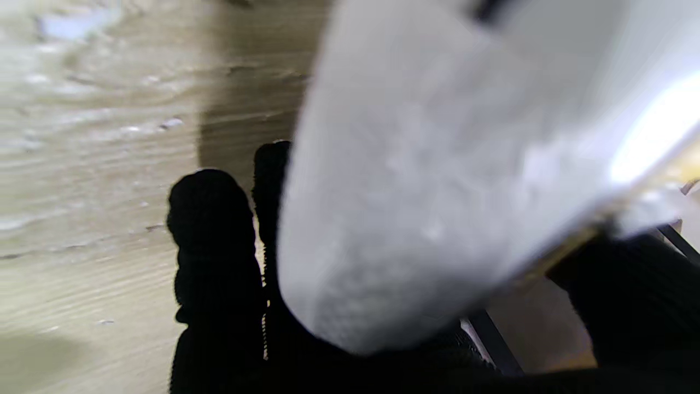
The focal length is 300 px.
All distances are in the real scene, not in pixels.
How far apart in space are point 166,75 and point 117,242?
0.065 metres

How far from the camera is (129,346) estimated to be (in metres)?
0.162

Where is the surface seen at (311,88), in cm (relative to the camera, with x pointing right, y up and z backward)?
(-1.3, 3.0, -8.4)

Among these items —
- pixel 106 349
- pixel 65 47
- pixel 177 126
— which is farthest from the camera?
pixel 106 349

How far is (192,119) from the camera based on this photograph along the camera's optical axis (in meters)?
0.076

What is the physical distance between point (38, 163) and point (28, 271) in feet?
0.159

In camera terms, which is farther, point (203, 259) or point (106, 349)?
point (106, 349)

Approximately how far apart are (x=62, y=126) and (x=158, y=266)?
0.069 metres

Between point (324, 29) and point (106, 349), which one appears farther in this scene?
point (106, 349)

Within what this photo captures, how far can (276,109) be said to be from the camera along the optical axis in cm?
8.5

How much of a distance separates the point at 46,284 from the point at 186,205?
75 millimetres

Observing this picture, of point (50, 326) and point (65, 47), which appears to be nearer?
point (65, 47)

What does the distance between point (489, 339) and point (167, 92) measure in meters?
0.258

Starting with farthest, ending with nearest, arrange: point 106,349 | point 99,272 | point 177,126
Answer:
point 106,349 > point 99,272 > point 177,126

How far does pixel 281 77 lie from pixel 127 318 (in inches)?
5.47

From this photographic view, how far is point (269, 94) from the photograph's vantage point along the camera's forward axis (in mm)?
80

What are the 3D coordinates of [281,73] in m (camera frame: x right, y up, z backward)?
(-0.019, 0.031, -0.076)

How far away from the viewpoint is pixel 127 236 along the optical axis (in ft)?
0.321

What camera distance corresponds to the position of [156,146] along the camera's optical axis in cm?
7.7

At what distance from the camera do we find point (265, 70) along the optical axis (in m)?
0.074

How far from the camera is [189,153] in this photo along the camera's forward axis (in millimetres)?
82

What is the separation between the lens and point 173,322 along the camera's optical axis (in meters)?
0.162

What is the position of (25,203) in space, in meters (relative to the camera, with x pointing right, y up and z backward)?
(-0.084, -0.002, -0.074)
